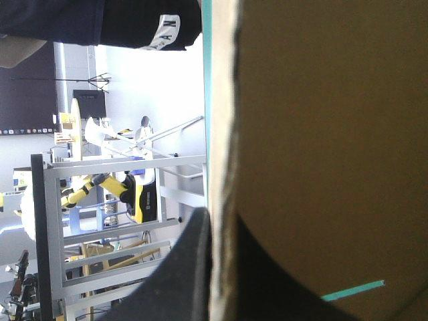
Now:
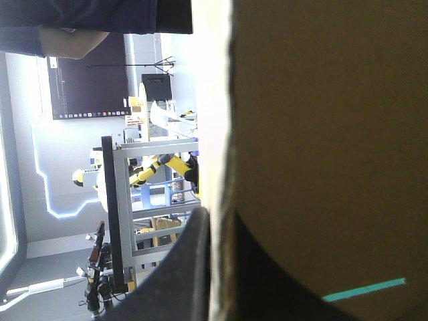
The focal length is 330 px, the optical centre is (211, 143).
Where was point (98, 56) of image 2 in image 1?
[24, 69]
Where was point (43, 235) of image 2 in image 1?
out of view
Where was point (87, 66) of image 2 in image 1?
[10, 79]
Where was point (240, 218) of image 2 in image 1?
on the gripper
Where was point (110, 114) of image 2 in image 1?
[35, 131]
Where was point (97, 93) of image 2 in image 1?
[21, 109]
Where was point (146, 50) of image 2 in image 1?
[79, 65]
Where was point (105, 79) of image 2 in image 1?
[32, 94]
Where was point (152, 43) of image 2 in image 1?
[86, 58]
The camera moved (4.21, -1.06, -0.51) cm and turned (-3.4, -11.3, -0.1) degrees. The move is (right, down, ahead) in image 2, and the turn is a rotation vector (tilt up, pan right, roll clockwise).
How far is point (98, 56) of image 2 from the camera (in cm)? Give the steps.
In image 1: (24, 69)
Lens distortion: small
Without the rotation = (24, 69) rotated by (3.4, 11.3, 0.1) degrees = (100, 55)
Shift in x = 100 - 98 = 2 px, too small to triangulate
Depth ≈ 425.2 cm
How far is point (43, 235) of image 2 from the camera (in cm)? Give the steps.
In image 1: out of view, so can't triangulate
Depth ≈ 455.1 cm
